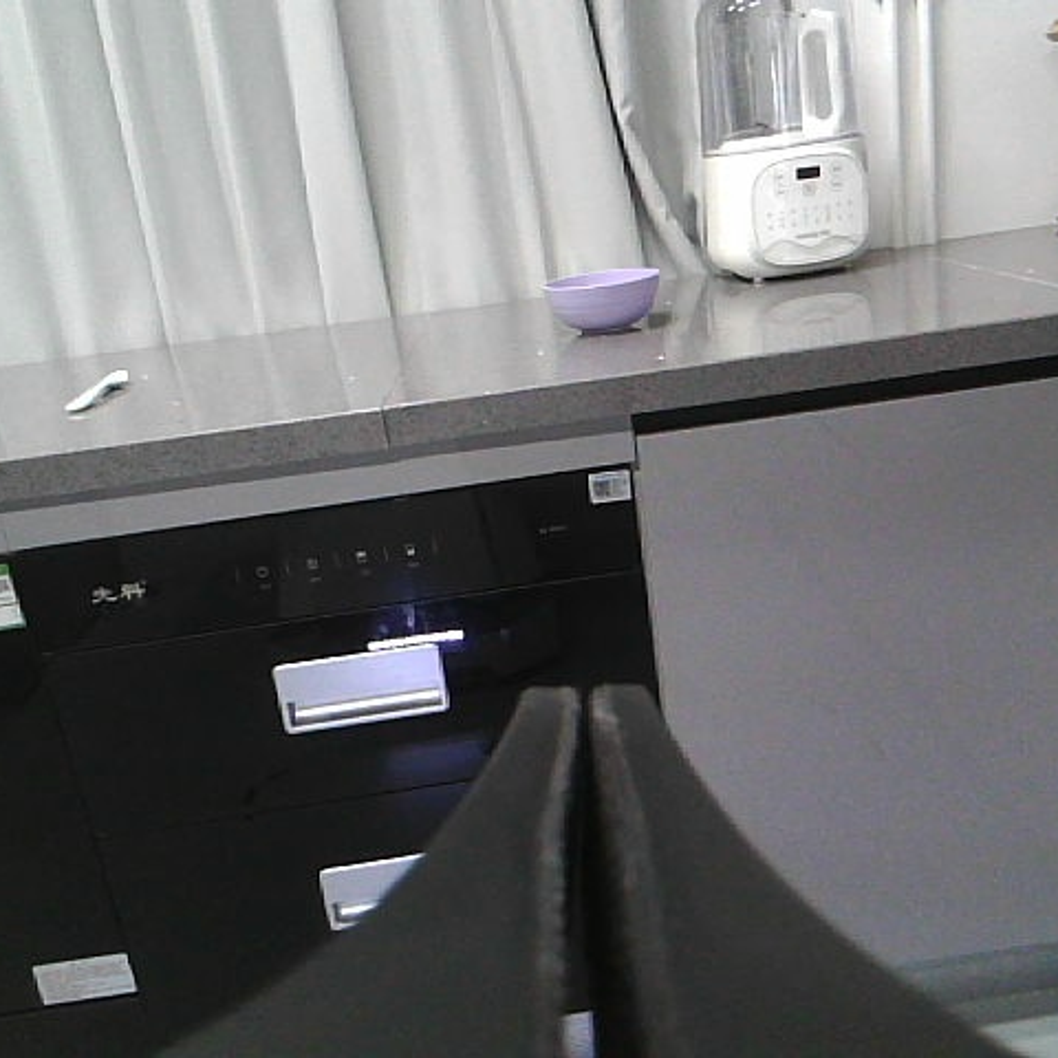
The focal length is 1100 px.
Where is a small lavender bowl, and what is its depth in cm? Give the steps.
Pixel: (600, 303)
Edges: (553, 309), (655, 294)
Apparent size = sqrt((655 - 553)^2 + (309 - 294)^2) = 103 px
True size ≈ 11.4 cm
Depth = focal length * true size / apparent size = 1100 * 11.4 / 103 = 121.7 cm
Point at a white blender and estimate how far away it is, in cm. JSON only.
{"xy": [781, 142], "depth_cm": 140.8}
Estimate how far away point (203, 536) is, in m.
1.05
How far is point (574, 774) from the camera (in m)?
0.10
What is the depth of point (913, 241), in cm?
162.0
